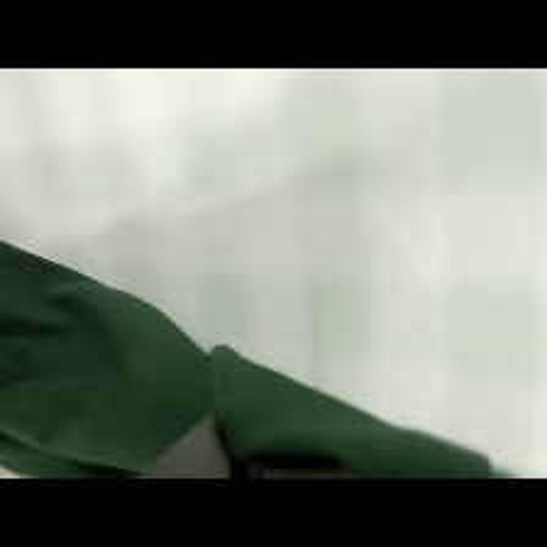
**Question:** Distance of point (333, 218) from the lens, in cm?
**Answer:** 29 cm.

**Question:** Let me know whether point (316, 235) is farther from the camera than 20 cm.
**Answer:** Yes.

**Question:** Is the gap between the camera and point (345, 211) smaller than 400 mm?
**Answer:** Yes.

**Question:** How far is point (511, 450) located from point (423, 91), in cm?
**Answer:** 17 cm.

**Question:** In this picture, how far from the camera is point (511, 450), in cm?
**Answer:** 27 cm.

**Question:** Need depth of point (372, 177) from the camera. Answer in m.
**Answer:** 0.27 m.

